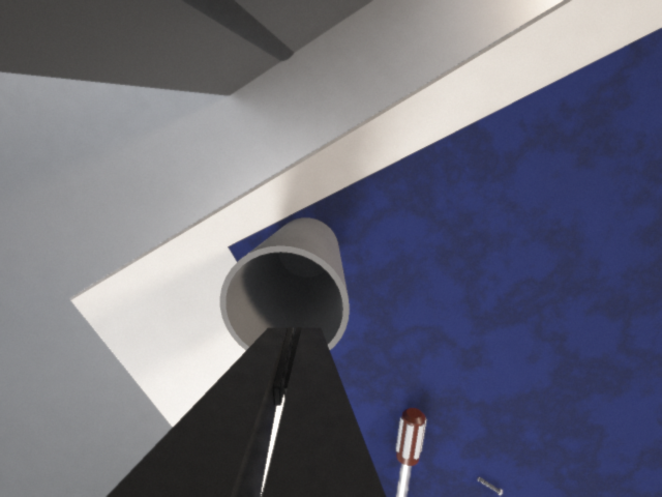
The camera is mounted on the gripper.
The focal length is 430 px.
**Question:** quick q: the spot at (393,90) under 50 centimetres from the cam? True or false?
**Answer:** false

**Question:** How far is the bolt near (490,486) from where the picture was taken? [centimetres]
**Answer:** ~35.5 centimetres

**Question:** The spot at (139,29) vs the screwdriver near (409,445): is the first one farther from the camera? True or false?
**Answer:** true

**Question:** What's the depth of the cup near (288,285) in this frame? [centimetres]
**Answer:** ~29.2 centimetres

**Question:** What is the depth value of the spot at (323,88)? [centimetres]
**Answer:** ~108.2 centimetres

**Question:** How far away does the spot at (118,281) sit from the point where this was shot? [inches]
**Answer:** ~12.8 inches

